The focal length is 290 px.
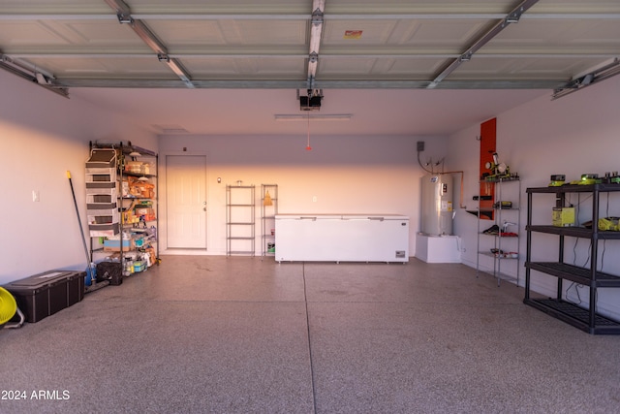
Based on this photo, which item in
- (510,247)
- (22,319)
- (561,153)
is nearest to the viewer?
(22,319)

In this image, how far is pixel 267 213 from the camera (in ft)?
20.6

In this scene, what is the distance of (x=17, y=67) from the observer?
2979 mm

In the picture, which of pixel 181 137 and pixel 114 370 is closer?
pixel 114 370

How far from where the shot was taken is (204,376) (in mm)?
2062

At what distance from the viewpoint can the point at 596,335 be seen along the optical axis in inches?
106

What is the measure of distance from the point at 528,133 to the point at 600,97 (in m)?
0.96

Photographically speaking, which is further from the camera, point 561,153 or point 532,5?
point 561,153

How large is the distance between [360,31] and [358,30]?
0.08 ft

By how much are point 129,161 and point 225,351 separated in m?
4.01

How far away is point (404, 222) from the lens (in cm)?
552

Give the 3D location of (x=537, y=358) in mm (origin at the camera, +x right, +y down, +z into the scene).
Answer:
(1822, 1212, 2320)

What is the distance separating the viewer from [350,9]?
2.13 metres

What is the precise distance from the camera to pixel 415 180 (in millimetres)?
6270

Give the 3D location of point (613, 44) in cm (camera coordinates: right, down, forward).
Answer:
(266, -142, 253)

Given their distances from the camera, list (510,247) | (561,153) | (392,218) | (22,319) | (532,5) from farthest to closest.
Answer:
(392,218), (510,247), (561,153), (22,319), (532,5)

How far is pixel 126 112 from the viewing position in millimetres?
4707

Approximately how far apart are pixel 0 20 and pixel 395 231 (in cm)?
556

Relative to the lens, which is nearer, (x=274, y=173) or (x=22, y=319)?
(x=22, y=319)

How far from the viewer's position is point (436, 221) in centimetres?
574

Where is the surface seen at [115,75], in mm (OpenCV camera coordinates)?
(-2180, -1479, 3248)

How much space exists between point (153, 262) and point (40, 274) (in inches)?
83.3

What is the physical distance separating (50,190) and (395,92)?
4503 millimetres
